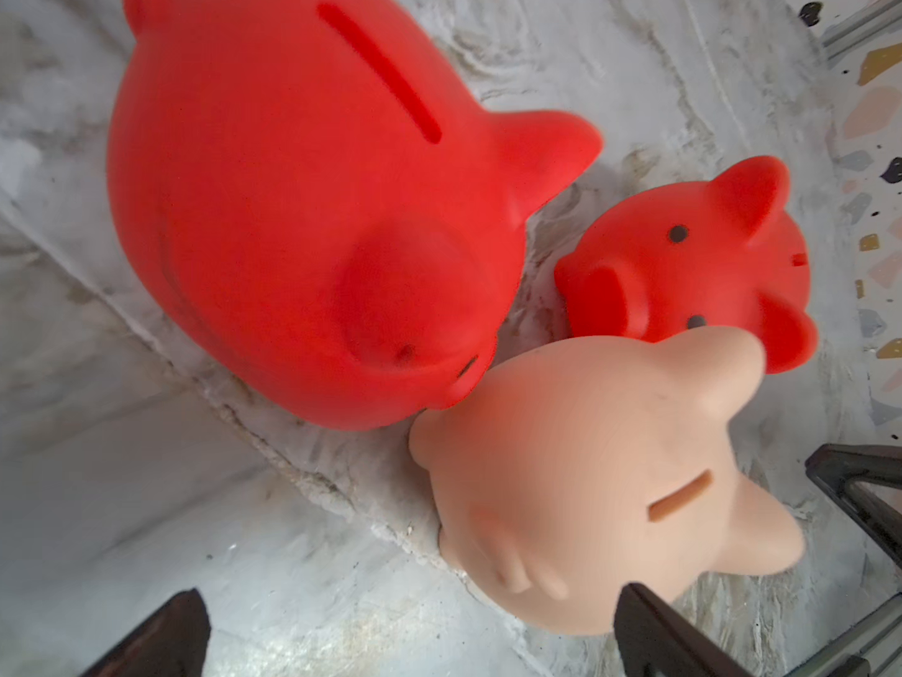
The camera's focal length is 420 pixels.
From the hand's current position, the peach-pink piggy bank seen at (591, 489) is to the right.
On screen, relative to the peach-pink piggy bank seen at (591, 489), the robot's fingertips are lower.
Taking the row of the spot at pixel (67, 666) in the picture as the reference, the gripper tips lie above it.
